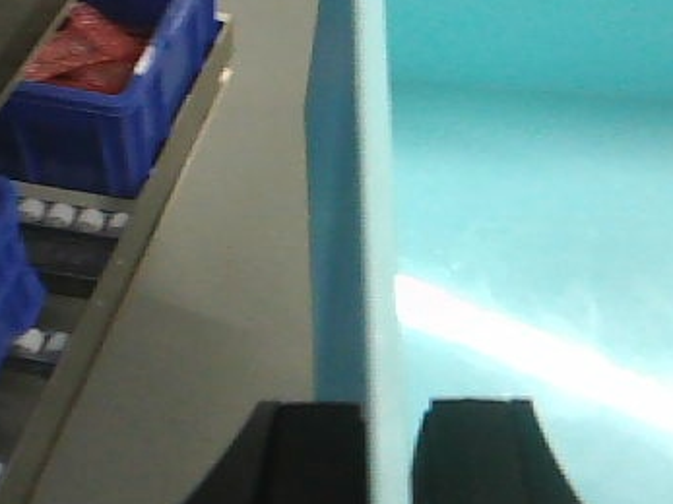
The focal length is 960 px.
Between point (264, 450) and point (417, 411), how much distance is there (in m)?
0.14

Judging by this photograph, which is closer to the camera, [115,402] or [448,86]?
[448,86]

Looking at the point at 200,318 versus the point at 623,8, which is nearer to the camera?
the point at 623,8

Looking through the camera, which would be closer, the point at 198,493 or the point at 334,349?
the point at 198,493

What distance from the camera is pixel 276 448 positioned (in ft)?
0.33

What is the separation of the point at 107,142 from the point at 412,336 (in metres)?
0.98

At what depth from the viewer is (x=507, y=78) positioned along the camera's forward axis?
260 millimetres

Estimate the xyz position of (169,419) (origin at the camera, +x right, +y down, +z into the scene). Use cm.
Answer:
(-22.4, 22.4, 131.5)

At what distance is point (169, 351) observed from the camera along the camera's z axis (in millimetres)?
1368

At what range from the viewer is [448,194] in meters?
0.25

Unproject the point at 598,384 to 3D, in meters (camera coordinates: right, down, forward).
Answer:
(0.065, 0.033, 0.238)

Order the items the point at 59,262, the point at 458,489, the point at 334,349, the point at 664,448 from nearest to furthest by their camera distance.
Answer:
the point at 458,489 < the point at 334,349 < the point at 664,448 < the point at 59,262

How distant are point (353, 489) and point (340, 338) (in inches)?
2.41

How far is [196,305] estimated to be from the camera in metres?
1.38

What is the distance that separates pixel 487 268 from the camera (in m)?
0.24

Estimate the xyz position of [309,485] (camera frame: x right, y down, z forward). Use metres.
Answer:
(-0.003, 0.023, 0.096)

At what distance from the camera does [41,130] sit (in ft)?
3.85

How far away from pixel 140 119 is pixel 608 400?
972 mm

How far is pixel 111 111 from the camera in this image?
3.612 ft

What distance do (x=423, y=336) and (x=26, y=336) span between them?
102.4 cm

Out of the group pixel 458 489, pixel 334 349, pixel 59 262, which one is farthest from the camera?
pixel 59 262

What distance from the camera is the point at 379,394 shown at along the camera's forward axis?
0.346ft

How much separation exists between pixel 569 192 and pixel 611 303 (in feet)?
0.10
